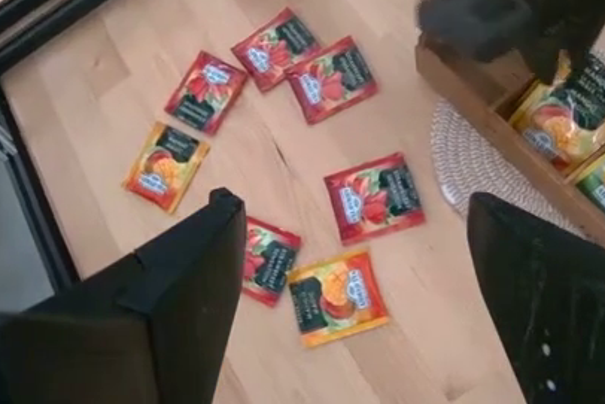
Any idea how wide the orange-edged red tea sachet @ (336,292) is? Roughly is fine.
about 7 centimeters
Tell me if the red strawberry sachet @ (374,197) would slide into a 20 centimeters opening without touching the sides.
yes
